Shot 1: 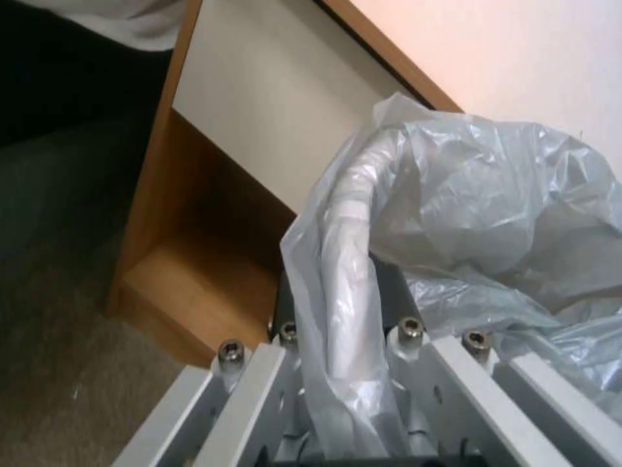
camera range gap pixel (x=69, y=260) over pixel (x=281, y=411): 38.9 cm
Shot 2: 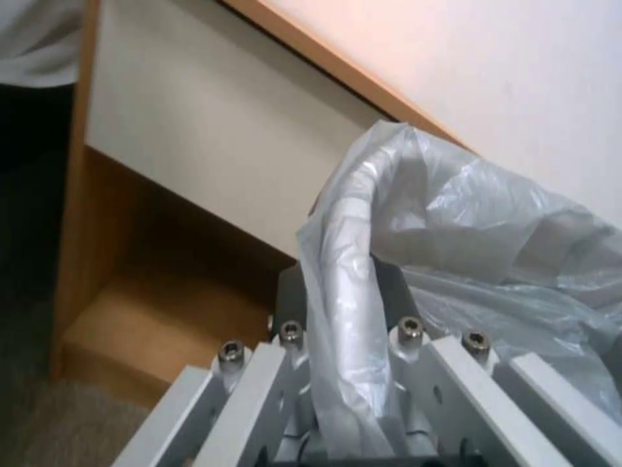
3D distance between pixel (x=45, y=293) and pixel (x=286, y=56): 47.6 cm
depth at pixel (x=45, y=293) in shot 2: 48.4 cm
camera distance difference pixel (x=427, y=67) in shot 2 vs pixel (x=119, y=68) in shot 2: 30.3 cm
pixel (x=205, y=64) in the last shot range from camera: 28.9 cm
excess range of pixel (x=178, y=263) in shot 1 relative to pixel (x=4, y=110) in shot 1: 21.0 cm
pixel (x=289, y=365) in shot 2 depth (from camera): 9.3 cm
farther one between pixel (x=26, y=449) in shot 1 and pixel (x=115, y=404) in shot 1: pixel (x=115, y=404) in shot 1
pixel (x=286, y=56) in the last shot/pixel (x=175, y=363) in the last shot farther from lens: pixel (x=175, y=363) in the last shot
